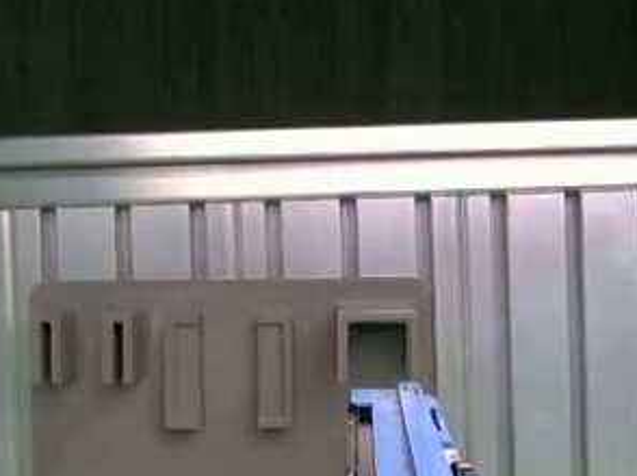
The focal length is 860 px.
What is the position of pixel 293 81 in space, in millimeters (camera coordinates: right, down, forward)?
(-36, -233, 1272)

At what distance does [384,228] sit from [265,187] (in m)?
0.067

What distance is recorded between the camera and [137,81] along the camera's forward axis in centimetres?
127.9

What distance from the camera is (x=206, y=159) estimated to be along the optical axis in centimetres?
45.5

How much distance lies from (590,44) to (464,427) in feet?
3.129

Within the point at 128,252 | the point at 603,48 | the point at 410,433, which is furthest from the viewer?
the point at 603,48

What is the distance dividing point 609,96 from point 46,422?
1040 millimetres

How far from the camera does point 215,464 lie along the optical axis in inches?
17.62

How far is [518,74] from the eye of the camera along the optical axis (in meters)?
1.263

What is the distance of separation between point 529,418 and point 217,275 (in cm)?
18.3

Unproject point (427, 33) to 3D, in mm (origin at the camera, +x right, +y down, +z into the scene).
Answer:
(163, -305, 1264)

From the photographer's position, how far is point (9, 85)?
4.215 feet

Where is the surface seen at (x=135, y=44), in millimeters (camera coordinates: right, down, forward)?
(-269, -287, 1278)

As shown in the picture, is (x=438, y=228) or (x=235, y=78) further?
(x=235, y=78)

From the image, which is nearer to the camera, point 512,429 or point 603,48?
point 512,429

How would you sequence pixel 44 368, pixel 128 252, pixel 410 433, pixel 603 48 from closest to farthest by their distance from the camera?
pixel 410 433
pixel 44 368
pixel 128 252
pixel 603 48

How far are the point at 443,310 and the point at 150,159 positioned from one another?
0.174 meters

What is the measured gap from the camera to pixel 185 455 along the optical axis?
0.448 m

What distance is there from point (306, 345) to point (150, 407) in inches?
3.42

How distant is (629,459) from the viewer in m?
0.452

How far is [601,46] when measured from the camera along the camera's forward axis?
125.9 cm

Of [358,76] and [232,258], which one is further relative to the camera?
[358,76]

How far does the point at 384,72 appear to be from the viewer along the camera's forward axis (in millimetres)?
1268
